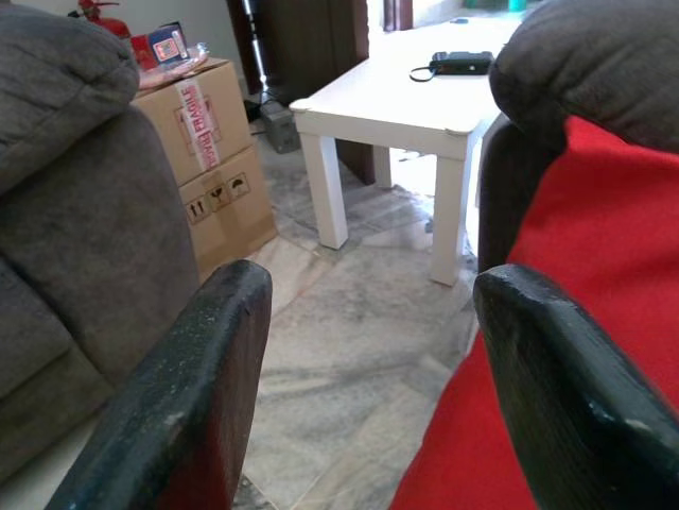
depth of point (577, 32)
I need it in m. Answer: approx. 0.296 m
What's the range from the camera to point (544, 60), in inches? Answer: approx. 12.1 in
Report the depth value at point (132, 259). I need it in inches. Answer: approx. 23.3 in
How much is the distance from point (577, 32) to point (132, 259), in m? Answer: approx. 0.566 m
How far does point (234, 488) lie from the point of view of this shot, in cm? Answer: approx. 7.4 cm
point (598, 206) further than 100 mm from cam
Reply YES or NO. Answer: YES
